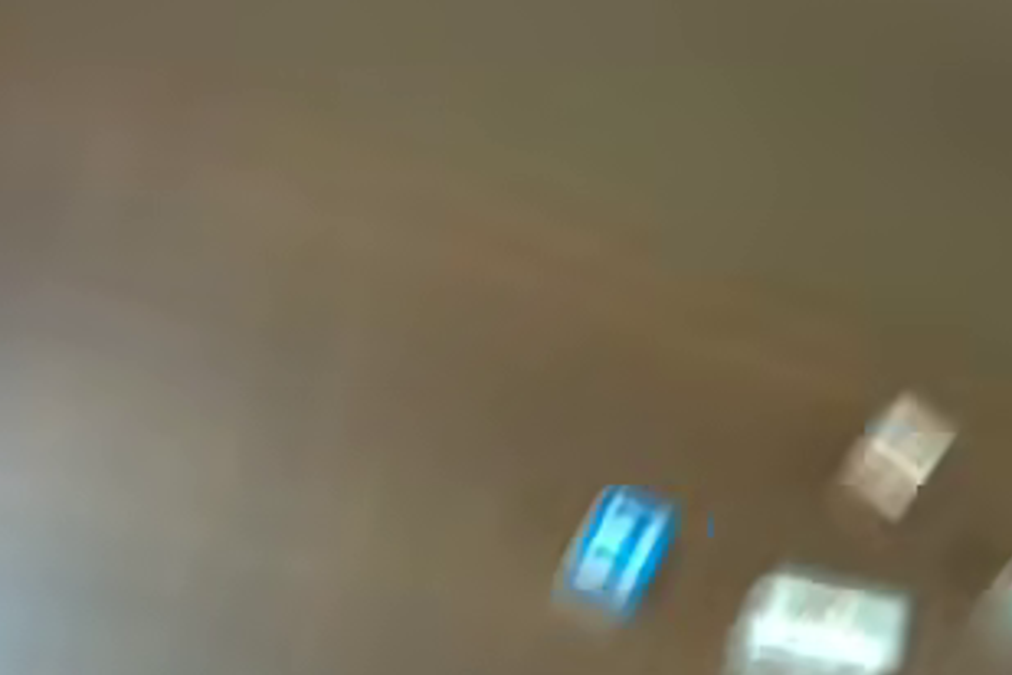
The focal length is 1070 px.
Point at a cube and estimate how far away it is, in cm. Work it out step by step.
Pixel: (820, 637)
Edge pixels: (739, 624), (901, 650)
Span in the image = sqrt((901 - 739)**2 + (650 - 624)**2) = 164 px
Real span ~ 6.7 cm
Distance = focal length * real span / span in the image = 1070 * 6.7 / 164 = 43.7 cm
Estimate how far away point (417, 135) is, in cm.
45.4
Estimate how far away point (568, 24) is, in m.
0.369
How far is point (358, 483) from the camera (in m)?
0.421
